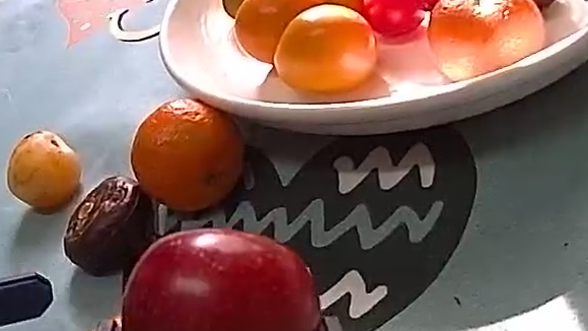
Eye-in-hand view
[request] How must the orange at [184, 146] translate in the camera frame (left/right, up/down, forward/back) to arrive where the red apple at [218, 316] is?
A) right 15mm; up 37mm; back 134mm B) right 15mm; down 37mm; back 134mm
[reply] B
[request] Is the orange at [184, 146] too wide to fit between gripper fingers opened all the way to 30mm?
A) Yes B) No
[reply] A
